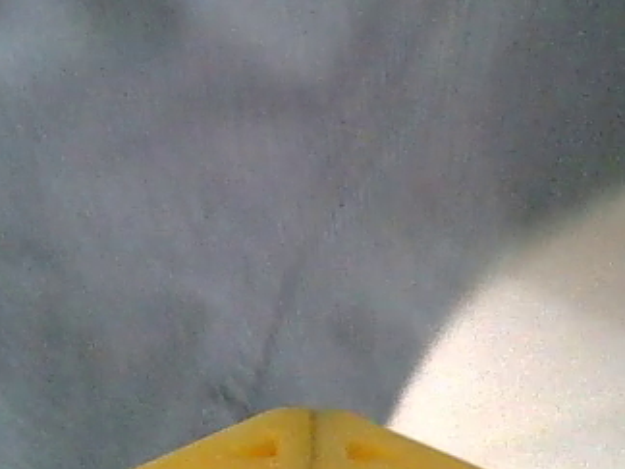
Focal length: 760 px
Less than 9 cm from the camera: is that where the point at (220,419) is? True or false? false
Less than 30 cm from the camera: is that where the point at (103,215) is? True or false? true
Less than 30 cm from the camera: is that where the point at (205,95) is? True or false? true
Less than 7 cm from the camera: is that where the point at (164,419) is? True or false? false
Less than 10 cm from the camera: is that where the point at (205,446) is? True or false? true
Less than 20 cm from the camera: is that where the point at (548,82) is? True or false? true
